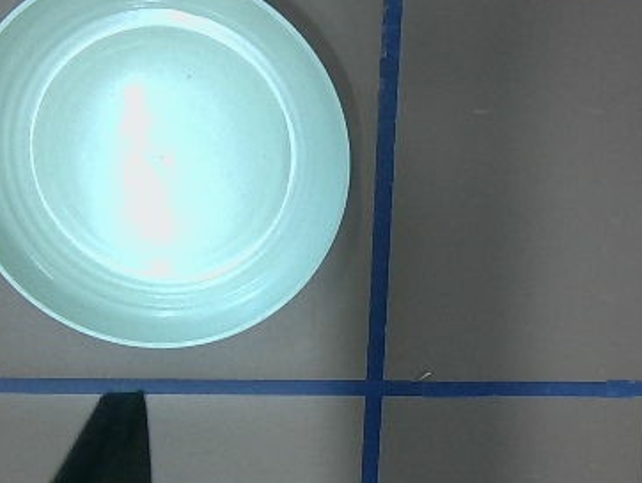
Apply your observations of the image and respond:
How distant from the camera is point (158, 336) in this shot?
44.7 centimetres

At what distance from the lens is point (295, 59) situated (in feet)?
1.338

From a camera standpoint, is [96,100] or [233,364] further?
[233,364]

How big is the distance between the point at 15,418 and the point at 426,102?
29.6cm

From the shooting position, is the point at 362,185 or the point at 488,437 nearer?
the point at 362,185

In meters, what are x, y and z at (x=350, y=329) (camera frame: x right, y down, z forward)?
(0.017, 0.050, 0.472)

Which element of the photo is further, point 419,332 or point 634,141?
point 419,332

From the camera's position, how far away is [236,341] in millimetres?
474

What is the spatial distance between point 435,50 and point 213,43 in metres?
0.113

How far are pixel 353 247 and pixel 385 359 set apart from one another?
71mm

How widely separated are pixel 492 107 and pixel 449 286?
103 millimetres

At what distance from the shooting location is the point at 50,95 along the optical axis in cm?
42.0

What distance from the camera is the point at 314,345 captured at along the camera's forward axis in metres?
0.475

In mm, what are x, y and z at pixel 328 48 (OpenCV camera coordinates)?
(4, -99, 422)

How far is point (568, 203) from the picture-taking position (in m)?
0.450

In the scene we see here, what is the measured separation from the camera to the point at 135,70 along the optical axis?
0.418 m

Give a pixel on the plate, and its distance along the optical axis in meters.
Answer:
(151, 153), 0.431 meters

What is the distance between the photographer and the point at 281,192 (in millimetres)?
438
